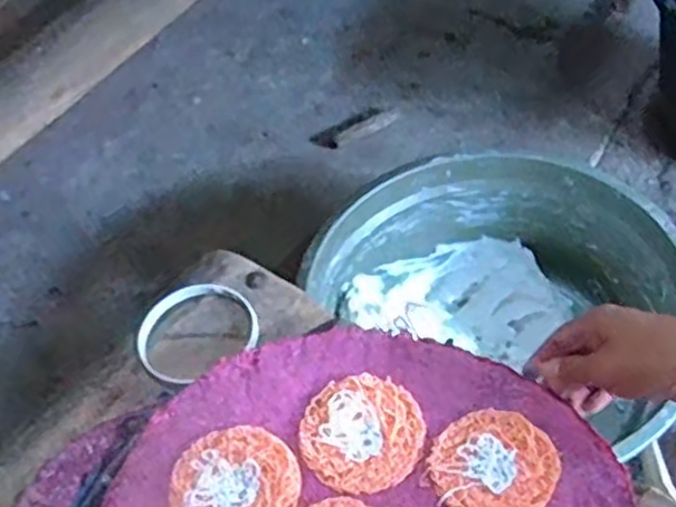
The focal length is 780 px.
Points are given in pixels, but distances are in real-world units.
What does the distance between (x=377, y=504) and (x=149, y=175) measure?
87.3cm

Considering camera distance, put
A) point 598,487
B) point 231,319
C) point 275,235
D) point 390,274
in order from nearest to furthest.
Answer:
point 598,487 → point 231,319 → point 390,274 → point 275,235

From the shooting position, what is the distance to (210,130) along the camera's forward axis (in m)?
1.304

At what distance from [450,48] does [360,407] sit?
93.8 cm

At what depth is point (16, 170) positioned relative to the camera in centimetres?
129.7

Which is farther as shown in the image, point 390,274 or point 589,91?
point 589,91

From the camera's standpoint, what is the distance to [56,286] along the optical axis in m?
1.148

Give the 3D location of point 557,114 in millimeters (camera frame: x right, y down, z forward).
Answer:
(341, -214, 1197)

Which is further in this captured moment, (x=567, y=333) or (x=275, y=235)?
(x=275, y=235)

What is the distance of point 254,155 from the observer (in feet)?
4.094

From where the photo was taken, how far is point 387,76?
51.96 inches

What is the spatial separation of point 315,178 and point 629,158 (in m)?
0.473

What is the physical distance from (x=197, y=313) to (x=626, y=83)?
85.1cm

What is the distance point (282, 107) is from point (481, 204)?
0.467 meters

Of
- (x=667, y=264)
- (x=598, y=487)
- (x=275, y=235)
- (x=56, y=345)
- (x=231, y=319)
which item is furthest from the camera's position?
(x=275, y=235)

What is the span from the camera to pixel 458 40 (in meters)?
1.342

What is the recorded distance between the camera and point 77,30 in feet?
2.744

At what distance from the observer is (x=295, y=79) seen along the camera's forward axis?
1.352m

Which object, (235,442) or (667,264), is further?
(667,264)

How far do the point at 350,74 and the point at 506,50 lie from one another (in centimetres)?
26.3

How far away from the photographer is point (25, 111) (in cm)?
80.6

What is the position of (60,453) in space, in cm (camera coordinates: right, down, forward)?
(-19.3, 14.4, 57.5)

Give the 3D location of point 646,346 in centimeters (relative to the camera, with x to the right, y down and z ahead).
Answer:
(18.2, 5.5, 43.6)
